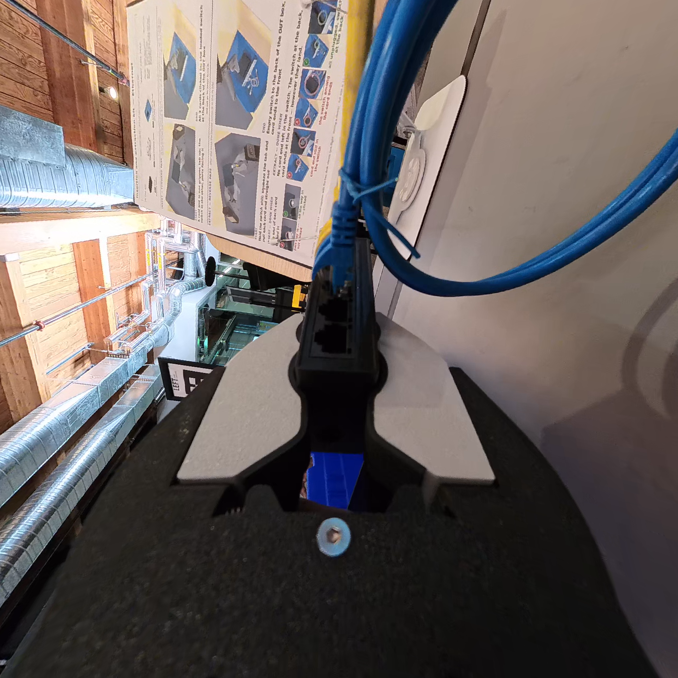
Query: From the camera, how far is the spot at pixel (589, 504)? In millimeters, please.
Result: 146
Query: What depth does the camera see the spot at pixel (616, 524) at? In millimeters, please.
Result: 135
Query: Which object lies further away from the lens, the spot at pixel (150, 374) or the spot at pixel (19, 396)?
Result: spot at pixel (150, 374)
